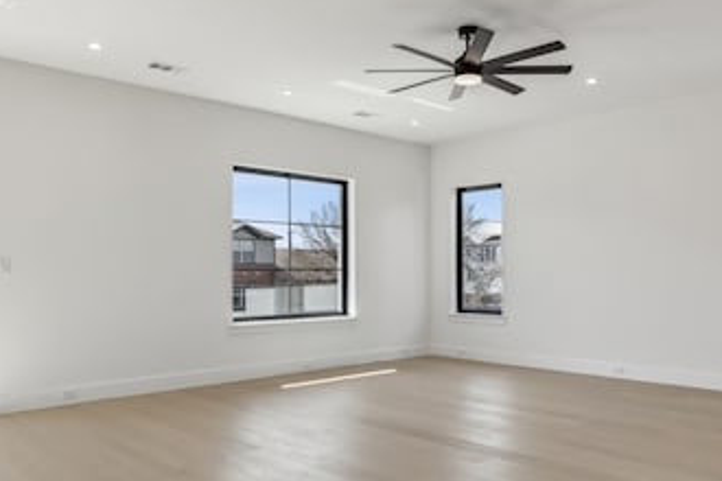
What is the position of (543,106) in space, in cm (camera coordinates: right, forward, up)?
(196, 707, 143)

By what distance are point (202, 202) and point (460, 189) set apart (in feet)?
11.7

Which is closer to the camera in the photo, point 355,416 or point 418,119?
point 355,416

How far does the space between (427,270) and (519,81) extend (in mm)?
3575

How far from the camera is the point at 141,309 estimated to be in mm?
6374

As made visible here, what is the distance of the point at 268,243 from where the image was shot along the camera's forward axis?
24.8ft

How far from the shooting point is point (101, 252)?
20.1ft

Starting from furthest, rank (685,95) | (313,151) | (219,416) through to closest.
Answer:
1. (313,151)
2. (685,95)
3. (219,416)

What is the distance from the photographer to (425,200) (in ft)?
30.0

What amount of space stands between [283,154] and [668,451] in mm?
5004

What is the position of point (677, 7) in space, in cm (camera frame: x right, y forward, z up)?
(212, 445, 156)

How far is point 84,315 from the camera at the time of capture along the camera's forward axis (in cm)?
600

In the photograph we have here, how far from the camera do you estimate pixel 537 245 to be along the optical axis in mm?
7831

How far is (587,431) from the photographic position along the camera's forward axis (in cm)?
473

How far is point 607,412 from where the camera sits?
5359mm

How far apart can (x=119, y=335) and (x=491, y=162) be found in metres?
4.85

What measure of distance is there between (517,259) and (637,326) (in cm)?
167

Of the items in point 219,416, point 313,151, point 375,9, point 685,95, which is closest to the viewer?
point 375,9

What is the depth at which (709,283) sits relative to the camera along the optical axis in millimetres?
6335

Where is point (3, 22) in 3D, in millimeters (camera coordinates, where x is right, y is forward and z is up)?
(-2537, 4838, 1539)

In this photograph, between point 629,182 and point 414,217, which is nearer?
point 629,182

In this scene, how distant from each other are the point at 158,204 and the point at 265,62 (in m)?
1.85
